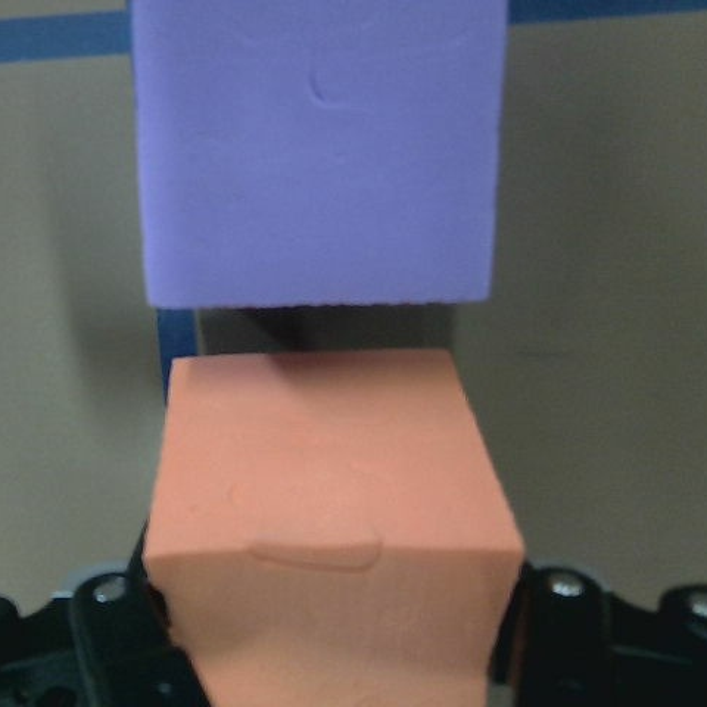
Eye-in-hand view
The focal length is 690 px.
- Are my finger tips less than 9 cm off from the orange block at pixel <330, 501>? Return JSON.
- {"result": true}
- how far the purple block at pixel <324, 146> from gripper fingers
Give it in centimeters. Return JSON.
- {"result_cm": 8.6}
